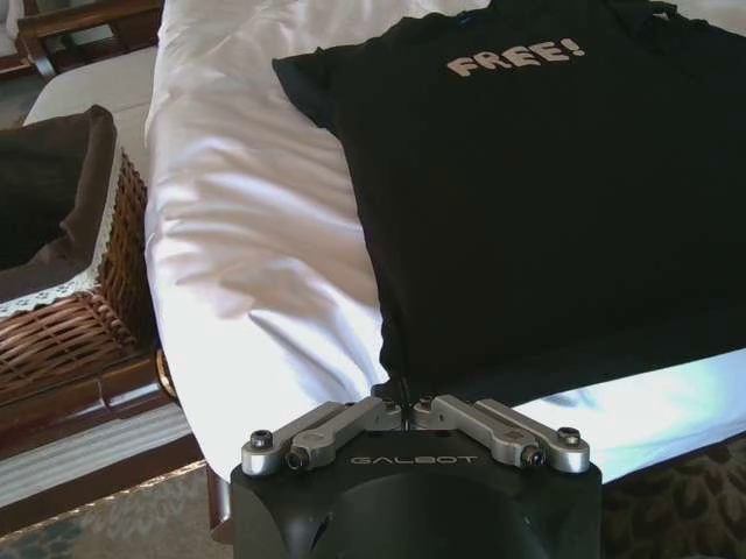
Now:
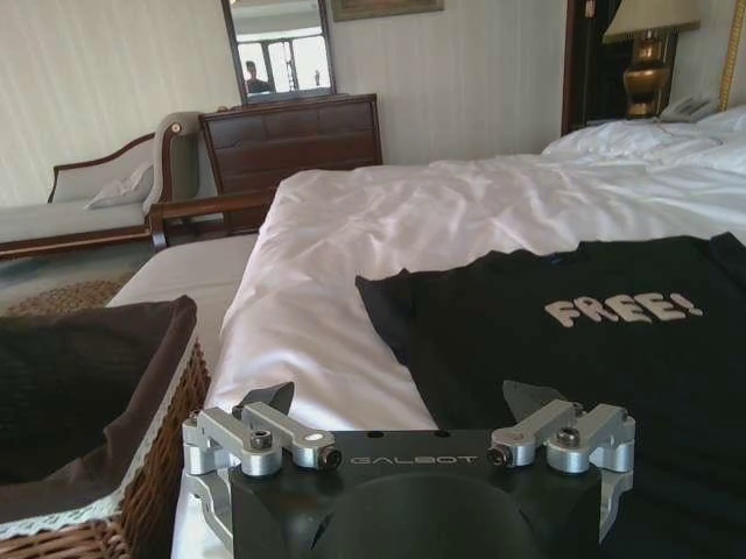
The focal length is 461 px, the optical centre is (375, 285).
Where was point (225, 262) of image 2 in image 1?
[131, 82]
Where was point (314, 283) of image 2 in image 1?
[228, 78]
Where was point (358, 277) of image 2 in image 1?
[273, 60]
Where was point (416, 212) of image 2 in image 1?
out of view
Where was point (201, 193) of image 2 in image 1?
[74, 4]
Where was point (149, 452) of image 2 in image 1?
[109, 242]
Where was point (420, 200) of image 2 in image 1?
out of view
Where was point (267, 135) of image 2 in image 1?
out of view
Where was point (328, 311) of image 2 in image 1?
[246, 103]
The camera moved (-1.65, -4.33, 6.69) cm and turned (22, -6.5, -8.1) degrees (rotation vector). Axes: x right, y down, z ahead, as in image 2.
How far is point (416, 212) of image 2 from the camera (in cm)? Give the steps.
Match in image 1: out of view, so can't triangulate
Estimated depth ≈ 99.6 cm
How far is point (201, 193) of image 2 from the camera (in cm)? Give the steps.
Match in image 1: (74, 4)
Lens distortion: small
With the camera's turn undone = (74, 4) rotated by (-22, 6.5, 8.1) degrees = (202, 190)
Parallax in y = 190 - 193 = -3 px, too small to triangulate
Estimated depth ≈ 338.3 cm
